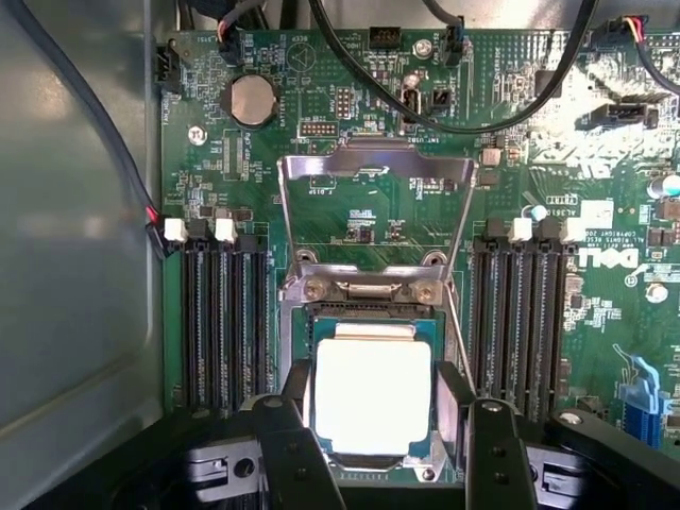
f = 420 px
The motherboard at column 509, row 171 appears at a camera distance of 0.18 metres.
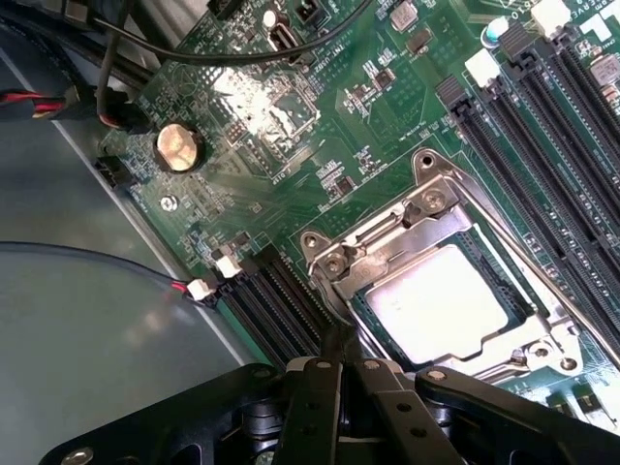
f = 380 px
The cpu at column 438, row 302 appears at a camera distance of 0.15 metres.
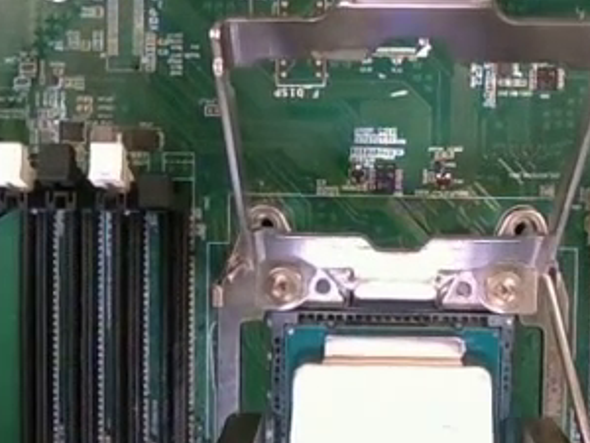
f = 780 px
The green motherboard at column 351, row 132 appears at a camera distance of 0.17 metres.
